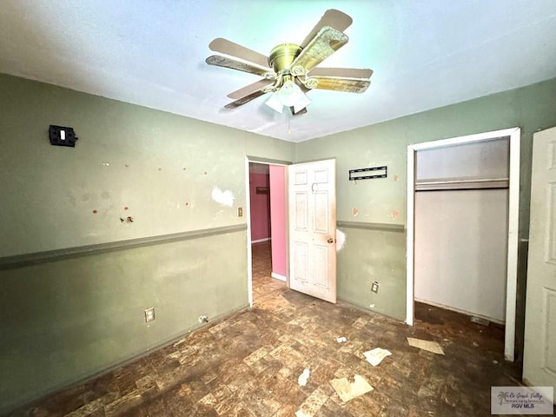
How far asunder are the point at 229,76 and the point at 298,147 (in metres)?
2.06

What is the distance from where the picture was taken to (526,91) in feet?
5.78

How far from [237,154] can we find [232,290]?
175 centimetres

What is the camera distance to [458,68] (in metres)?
1.49

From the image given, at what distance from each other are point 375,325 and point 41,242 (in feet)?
10.5

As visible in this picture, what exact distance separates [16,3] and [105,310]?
2034 mm

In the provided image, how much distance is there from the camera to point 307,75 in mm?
1235

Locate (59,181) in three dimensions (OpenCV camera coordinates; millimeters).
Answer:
(-1684, -211, 1652)

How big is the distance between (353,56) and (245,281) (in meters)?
2.65

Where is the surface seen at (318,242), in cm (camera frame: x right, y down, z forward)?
(58, 49, 309)

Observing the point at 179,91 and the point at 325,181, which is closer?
the point at 179,91

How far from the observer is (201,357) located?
2021mm

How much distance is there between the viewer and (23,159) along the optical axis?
5.00 feet

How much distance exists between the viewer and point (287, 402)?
61.2 inches

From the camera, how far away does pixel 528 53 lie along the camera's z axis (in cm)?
134

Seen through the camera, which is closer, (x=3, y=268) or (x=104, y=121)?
(x=3, y=268)

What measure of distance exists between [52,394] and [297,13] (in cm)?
304

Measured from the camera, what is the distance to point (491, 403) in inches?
59.6

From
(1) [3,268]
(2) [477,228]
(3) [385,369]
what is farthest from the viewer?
(2) [477,228]

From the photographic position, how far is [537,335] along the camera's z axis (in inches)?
63.1

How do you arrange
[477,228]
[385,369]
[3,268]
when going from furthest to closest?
[477,228] > [385,369] > [3,268]

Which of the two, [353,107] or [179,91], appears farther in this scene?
[353,107]

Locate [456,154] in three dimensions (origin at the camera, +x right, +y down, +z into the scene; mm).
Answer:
(2184, -664, 2623)
